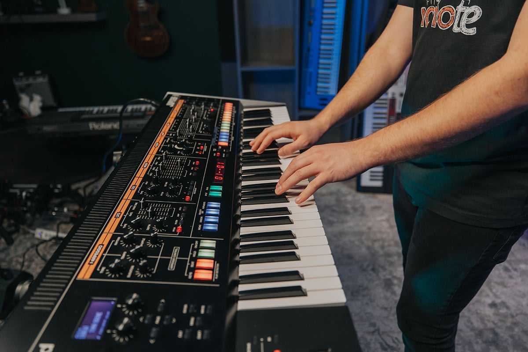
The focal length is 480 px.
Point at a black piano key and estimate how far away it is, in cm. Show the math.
Location: (272, 293)
Opposite edges: (238, 295), (306, 291)
Apparent size = sqrt((306 - 238)**2 + (295 - 291)**2) = 68 px
Actual size ~ 9.0 cm
Depth = focal length * actual size / apparent size = 480 * 9.0 / 68 = 63.5 cm
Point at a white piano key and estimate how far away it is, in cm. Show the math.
Location: (296, 301)
Opposite edges: (237, 307), (343, 296)
Apparent size = sqrt((343 - 237)**2 + (307 - 296)**2) = 107 px
Actual size ~ 14.0 cm
Depth = focal length * actual size / apparent size = 480 * 14.0 / 107 = 62.8 cm
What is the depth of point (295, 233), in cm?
72.7
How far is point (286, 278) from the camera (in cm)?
65.2
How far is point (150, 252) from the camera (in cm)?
67.2
